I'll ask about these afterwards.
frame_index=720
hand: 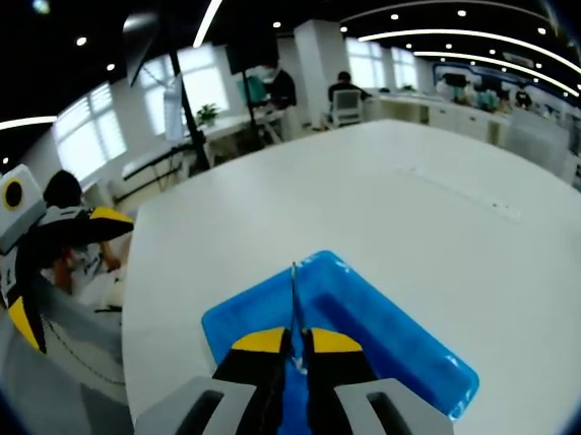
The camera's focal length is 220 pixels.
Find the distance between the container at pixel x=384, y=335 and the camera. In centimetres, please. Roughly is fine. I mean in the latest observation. About 14 centimeters.
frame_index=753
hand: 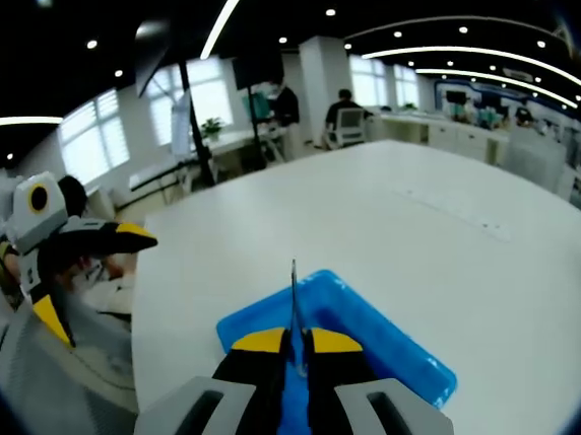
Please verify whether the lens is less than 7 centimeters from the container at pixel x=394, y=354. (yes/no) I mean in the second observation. No.
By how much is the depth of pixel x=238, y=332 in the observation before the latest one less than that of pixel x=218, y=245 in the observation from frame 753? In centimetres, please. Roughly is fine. 22 centimeters.
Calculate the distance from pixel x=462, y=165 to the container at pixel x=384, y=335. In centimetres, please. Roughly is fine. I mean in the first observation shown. About 51 centimeters.
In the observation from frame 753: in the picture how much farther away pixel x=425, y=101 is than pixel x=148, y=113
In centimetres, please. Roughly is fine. About 223 centimeters.
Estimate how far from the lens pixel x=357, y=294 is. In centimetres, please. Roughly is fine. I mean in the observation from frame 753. About 17 centimeters.
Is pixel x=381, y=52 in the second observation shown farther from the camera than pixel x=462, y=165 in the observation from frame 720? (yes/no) Yes.
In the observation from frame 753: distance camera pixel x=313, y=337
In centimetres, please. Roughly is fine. About 9 centimeters.
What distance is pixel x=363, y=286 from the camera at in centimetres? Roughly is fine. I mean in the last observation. About 25 centimeters.
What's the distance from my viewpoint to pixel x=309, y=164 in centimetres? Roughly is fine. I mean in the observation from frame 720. About 53 centimeters.
